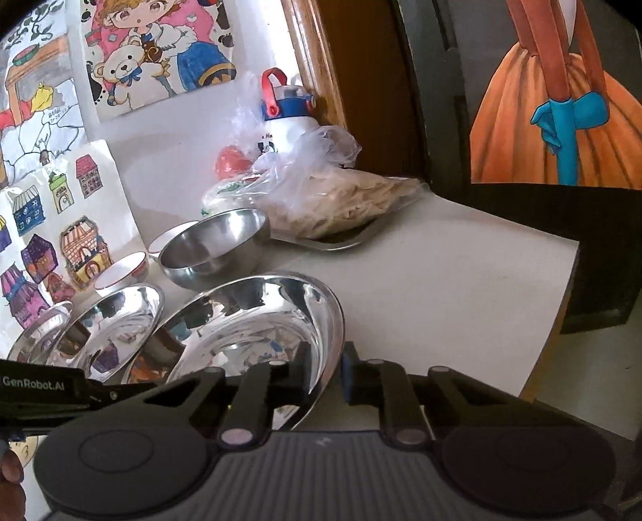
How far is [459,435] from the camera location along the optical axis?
5.2 centimetres

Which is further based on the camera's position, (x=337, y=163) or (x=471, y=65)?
(x=471, y=65)

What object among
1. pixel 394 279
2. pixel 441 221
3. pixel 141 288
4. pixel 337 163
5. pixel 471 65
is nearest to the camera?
pixel 394 279

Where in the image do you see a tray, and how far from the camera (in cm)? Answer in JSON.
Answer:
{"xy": [334, 244], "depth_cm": 29.3}

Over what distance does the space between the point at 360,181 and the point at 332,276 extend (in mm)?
116

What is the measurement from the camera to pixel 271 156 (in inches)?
16.09

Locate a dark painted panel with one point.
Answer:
(561, 120)

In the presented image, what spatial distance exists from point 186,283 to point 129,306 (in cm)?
8.0

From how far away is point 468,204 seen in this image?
25.94 inches

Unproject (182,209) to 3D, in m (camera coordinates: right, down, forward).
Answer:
(-0.240, -0.117, 0.456)

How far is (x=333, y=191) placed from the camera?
0.309 m

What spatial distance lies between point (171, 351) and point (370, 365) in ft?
0.497

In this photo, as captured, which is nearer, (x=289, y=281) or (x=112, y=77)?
(x=289, y=281)

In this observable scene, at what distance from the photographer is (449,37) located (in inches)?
17.06

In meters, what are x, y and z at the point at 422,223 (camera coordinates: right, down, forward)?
(0.110, -0.061, 0.317)

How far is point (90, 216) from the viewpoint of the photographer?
348mm

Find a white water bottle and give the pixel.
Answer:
(286, 116)

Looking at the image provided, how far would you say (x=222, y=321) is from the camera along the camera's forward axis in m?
0.205

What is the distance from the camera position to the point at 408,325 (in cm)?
20.0

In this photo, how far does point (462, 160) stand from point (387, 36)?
0.331 meters
